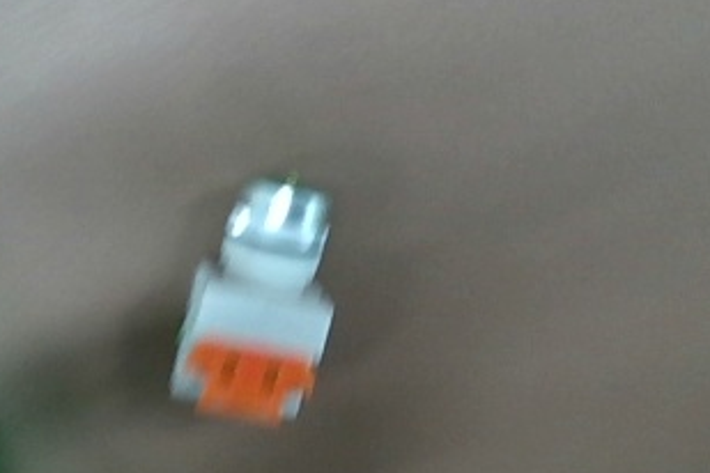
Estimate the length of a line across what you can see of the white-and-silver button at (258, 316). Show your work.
Physical size ≈ 6.9 cm
Endpoints: (235, 417), (291, 180)
Apparent size = sqrt((291 - 235)^2 + (417 - 180)^2) = 244 px
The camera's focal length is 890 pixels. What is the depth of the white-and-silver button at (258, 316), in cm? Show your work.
Depth = focal length * physical size / apparent size = 890 * 6.9 / 244 = 25.2 cm
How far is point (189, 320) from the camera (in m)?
0.260
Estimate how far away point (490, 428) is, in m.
0.294
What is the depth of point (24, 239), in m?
0.265
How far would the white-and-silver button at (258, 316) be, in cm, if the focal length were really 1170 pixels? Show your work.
Depth = focal length * physical size / apparent size = 1170 * 6.9 / 244 = 33.1 cm
